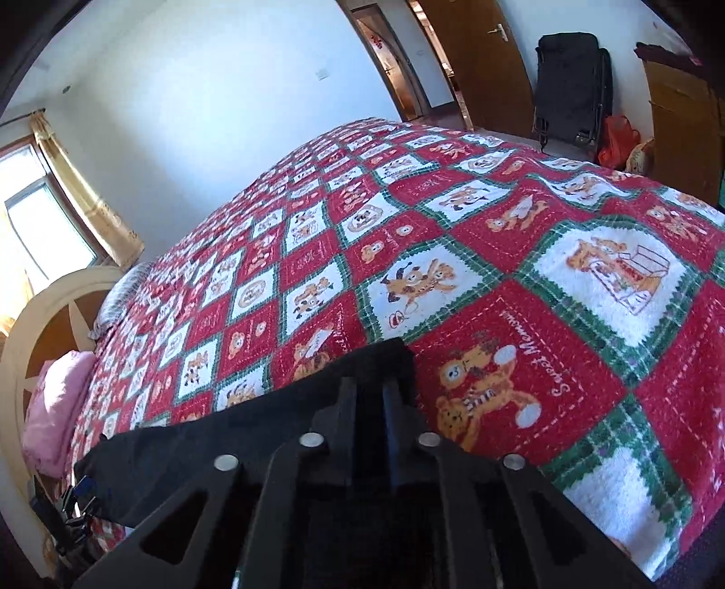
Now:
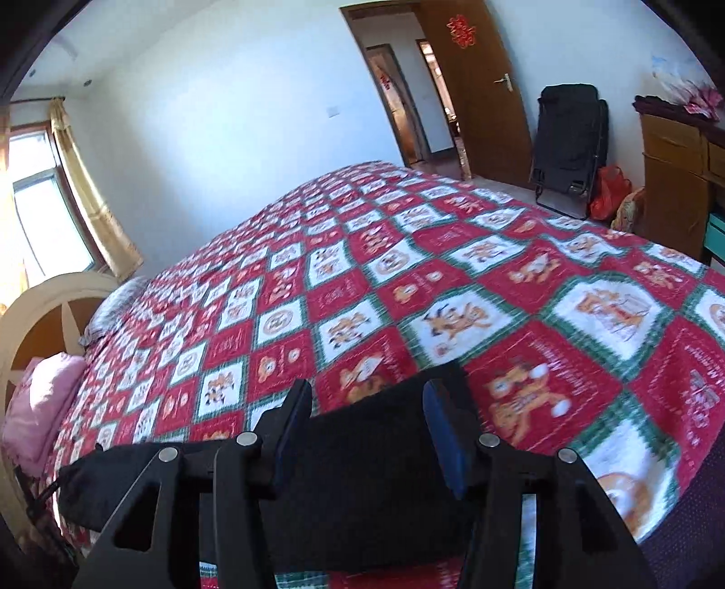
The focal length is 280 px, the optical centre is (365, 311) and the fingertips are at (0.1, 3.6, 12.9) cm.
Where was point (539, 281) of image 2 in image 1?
[522, 228]
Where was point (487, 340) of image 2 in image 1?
[448, 306]
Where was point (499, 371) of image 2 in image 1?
[455, 351]
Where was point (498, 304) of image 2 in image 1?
[468, 260]
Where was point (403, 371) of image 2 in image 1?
[352, 346]
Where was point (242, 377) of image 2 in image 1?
[215, 355]
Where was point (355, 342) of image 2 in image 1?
[315, 310]
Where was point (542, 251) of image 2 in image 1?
[528, 192]
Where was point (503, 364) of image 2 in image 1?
[462, 341]
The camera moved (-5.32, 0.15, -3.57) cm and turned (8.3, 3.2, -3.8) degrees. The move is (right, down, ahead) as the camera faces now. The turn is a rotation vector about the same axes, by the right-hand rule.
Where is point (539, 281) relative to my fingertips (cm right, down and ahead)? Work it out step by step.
In image 1: (522, 228)
Lens distortion: too large to triangulate
Depth by eye ≈ 21.0 cm
Right of the camera ≈ 15.3 cm
Down from the camera ≈ -2.7 cm
Offset = (right, down, depth) - fingertips = (15.3, -2.7, 21.0) - (0.1, 3.6, 12.9) = (15.2, -6.3, 8.1) cm
Between the fingers? no
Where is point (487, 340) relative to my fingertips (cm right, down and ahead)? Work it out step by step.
In image 1: (448, 306)
Lens distortion: too large to triangulate
Depth by eye ≈ 19.6 cm
Right of the camera ≈ 9.2 cm
Down from the camera ≈ 2.1 cm
Offset = (right, down, depth) - fingertips = (9.2, 2.1, 19.6) - (0.1, 3.6, 12.9) = (9.1, -1.5, 6.7) cm
Between the fingers? no
